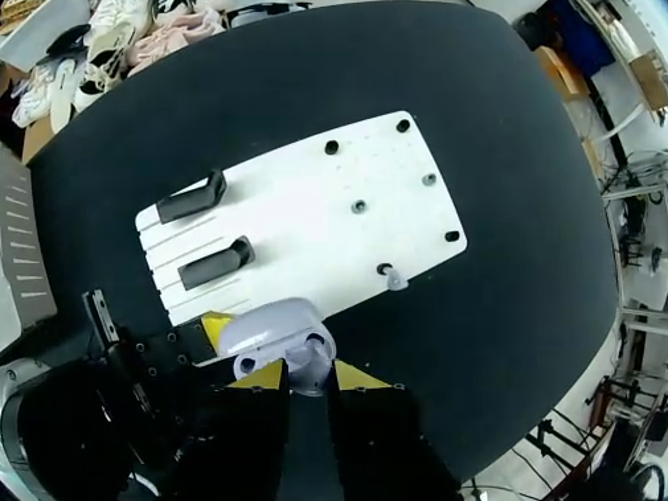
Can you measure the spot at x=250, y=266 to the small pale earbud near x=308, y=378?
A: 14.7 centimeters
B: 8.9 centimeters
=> A
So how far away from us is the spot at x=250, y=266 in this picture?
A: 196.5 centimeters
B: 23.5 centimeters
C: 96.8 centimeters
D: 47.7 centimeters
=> B
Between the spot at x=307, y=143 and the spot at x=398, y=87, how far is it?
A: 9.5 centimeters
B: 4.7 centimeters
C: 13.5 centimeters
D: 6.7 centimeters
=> C
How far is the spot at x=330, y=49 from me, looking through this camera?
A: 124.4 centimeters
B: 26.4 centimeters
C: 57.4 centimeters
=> B
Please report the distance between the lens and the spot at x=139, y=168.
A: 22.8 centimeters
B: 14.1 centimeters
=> A
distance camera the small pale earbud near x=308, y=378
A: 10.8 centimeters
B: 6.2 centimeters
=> A
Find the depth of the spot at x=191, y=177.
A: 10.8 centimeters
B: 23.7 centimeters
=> B
